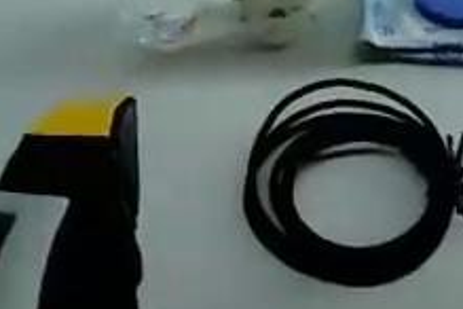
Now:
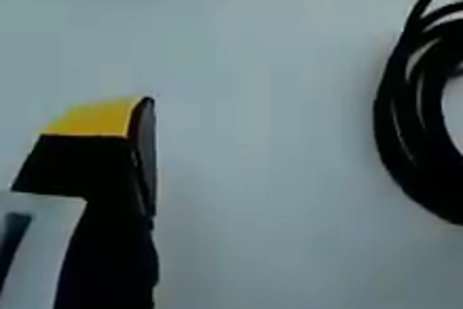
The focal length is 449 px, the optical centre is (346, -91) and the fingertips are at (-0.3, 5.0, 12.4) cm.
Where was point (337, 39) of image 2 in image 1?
[229, 128]
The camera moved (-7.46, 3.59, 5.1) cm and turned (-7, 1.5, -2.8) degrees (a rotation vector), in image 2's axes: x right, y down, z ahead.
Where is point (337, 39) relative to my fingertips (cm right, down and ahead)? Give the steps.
Match in image 1: (229, 128)
Lens distortion: too large to triangulate
Estimated depth ≈ 18.6 cm
Right of the camera = (x − centre x) × depth / focal length = (337 − 346) × 18.6 / 449 = -0.4 cm
Down from the camera = (y − centre y) × depth / focal length = (39 − (-91)) × 18.6 / 449 = 5.4 cm
Offset = (right, down, depth) − fingertips = (-0.4, 5.4, 18.6) − (-0.3, 5.0, 12.4) = (-0.1, 0.4, 6.2) cm
If I closed now, would that point be between the fingertips? no
